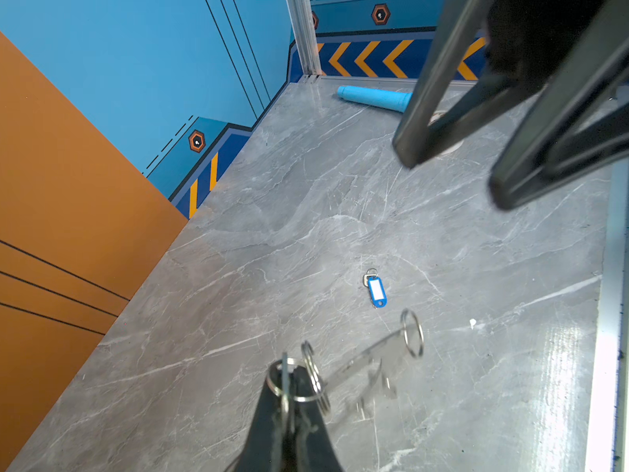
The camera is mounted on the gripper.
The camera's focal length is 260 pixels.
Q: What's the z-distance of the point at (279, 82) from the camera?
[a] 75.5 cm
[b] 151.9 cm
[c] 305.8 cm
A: [a]
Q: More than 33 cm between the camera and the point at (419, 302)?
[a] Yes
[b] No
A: [a]
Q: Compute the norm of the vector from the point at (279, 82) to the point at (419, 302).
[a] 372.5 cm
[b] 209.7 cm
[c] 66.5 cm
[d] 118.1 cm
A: [c]
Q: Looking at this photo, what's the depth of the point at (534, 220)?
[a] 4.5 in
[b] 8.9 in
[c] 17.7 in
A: [c]
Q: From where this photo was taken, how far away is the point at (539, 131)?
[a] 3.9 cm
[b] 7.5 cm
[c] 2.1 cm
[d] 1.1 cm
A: [b]
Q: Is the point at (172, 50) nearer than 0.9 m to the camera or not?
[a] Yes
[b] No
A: [a]
